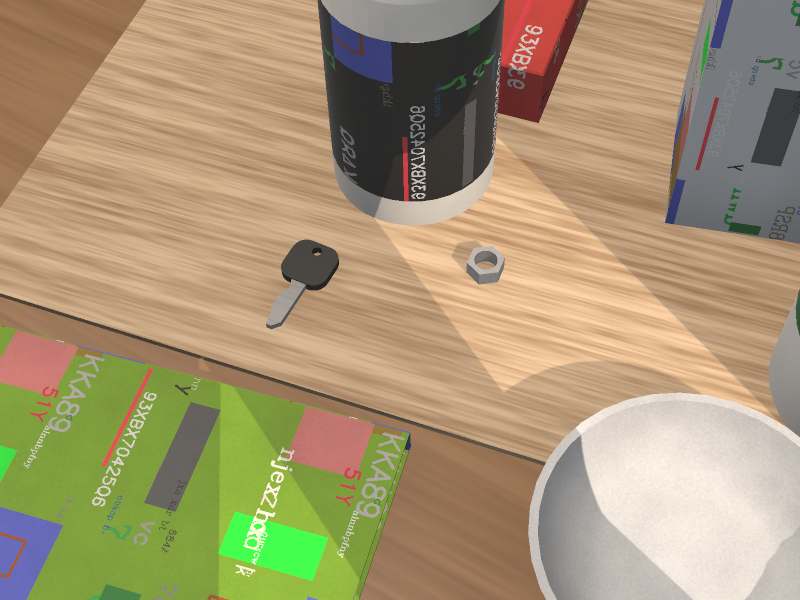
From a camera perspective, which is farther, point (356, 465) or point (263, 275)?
point (263, 275)

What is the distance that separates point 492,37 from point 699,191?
104 mm

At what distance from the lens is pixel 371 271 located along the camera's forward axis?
0.472 metres

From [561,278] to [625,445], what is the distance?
83 millimetres

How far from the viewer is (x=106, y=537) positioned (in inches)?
15.79

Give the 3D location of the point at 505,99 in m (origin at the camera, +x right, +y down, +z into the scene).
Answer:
(0.044, -0.084, 0.510)

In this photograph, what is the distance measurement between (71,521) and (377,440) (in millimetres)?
106

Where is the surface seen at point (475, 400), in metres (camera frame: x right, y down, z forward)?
(0.027, 0.036, 0.438)

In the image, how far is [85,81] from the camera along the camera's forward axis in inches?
21.20

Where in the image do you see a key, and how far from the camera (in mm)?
[302,276], 467 mm

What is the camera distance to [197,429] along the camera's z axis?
1.389 ft

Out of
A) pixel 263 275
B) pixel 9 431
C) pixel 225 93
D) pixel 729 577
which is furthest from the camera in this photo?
pixel 225 93

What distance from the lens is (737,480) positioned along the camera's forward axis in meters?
0.410

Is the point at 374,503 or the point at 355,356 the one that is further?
the point at 355,356

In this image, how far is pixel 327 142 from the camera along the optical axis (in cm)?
51.1

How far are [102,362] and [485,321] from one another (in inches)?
5.58

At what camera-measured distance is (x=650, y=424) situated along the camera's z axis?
0.411m

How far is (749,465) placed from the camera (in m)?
0.408
